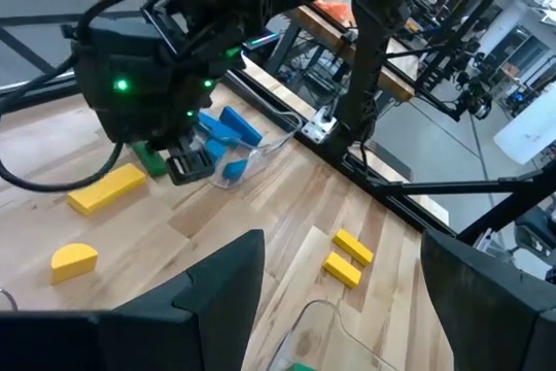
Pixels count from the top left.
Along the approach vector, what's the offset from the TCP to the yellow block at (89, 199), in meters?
0.251 meters
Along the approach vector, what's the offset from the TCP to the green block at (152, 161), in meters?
0.352 meters
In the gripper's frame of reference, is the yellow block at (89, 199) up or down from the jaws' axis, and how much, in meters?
down: 0.084 meters
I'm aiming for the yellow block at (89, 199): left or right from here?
left
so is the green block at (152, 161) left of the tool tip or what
yes
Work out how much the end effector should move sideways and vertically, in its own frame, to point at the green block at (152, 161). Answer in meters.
left: 0.240 meters; down: 0.067 meters
